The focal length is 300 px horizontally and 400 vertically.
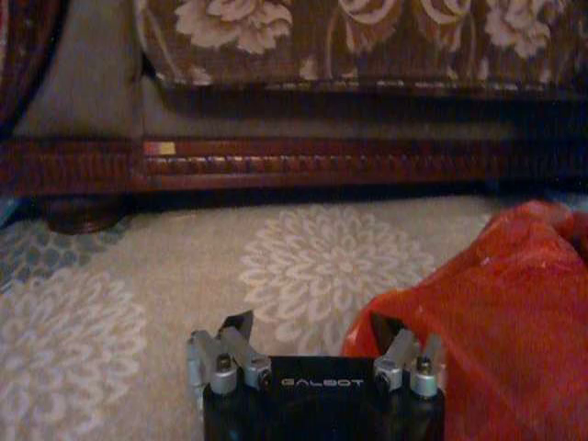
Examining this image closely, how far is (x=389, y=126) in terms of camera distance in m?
0.74

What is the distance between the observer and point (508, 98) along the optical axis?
0.71 meters

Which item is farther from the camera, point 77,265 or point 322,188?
point 322,188

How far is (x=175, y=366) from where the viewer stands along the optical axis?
436 mm

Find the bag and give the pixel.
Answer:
(486,313)

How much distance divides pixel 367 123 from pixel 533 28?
1.278ft

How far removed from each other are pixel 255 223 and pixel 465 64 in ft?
1.76

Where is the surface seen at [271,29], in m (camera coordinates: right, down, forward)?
(-0.047, -0.248, 0.510)

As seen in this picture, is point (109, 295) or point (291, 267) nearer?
point (109, 295)

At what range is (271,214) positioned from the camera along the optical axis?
78.0 cm

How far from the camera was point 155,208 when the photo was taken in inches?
29.13

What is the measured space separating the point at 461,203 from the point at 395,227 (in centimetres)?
30.6

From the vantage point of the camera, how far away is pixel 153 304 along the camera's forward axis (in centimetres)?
51.5

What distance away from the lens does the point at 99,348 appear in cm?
43.9

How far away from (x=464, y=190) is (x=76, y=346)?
109.2cm

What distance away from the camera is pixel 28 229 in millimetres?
624

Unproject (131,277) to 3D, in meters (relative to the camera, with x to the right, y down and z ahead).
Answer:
(-0.313, 0.076, 0.556)

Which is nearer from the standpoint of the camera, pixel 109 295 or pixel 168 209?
pixel 109 295
